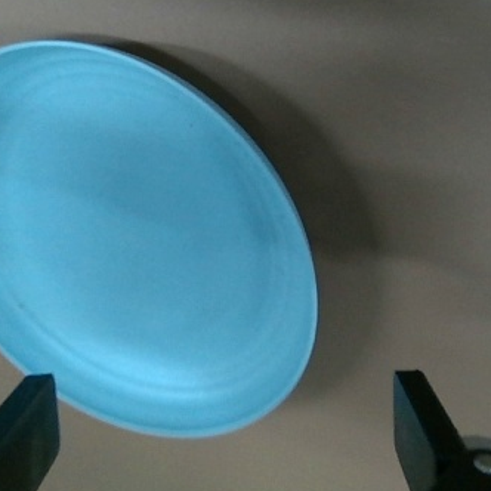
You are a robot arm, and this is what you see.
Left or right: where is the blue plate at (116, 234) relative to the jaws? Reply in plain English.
To bring the tool in line with the blue plate at (116, 234), nudge it left.

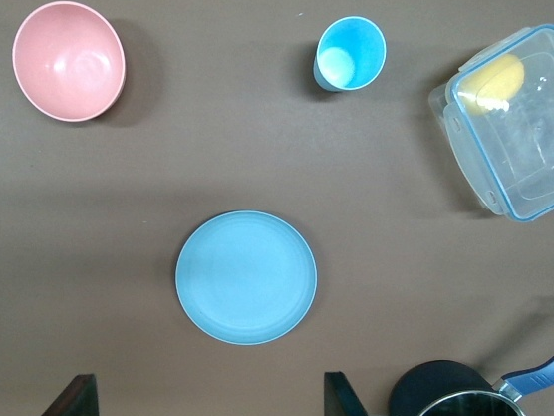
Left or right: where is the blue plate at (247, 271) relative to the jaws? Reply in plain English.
To bring the tool in line with the blue plate at (247, 271), nudge it right.

